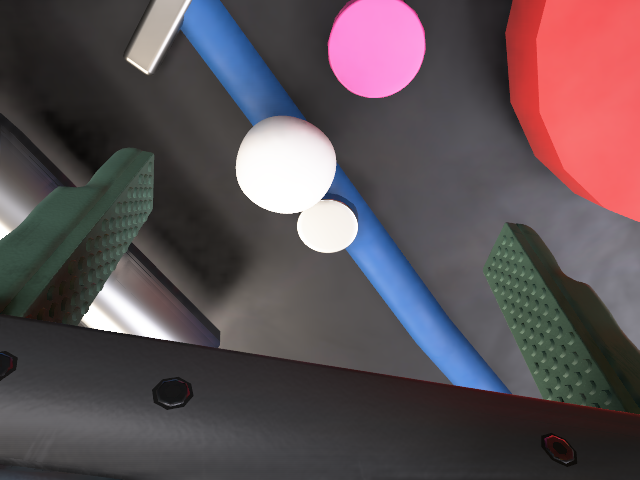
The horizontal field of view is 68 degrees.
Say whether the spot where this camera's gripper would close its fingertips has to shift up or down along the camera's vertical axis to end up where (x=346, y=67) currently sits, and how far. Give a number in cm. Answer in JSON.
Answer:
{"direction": "up", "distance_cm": 7.2}

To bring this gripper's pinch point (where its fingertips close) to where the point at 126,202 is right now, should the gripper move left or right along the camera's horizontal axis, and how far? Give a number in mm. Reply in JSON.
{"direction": "left", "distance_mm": 53}

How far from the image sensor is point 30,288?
0.09 m

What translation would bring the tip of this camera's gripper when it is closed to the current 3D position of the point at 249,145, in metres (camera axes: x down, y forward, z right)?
(-0.036, 0.068, -0.036)

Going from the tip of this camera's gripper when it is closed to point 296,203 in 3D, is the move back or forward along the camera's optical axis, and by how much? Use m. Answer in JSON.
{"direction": "forward", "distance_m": 0.076}

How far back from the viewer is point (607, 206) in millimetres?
231

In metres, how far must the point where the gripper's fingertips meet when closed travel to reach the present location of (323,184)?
0.08

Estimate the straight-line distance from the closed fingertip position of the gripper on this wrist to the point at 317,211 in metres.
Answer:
0.12

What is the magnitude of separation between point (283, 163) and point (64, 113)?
144 mm

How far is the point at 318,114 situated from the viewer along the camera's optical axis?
0.862ft

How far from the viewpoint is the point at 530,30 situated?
0.660ft

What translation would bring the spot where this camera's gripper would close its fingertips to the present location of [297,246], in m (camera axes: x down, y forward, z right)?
(0.012, 0.153, -0.017)

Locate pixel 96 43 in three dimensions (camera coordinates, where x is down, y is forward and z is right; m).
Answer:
(-0.103, 0.251, -0.118)

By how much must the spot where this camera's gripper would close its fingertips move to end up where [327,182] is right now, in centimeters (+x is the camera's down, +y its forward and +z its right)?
(-2.0, 7.9, 0.1)

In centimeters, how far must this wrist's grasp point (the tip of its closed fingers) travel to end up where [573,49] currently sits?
12.8

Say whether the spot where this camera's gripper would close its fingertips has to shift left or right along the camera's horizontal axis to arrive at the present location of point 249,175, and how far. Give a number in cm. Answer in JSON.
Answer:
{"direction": "left", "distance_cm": 3.6}

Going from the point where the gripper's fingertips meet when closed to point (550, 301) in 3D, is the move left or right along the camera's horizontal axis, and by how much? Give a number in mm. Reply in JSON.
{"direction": "right", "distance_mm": 55}

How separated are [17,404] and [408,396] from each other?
0.05m

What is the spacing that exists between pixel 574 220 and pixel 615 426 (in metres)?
0.25

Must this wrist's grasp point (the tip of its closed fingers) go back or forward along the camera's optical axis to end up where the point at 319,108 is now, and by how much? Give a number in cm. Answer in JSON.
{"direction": "forward", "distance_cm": 10.9}
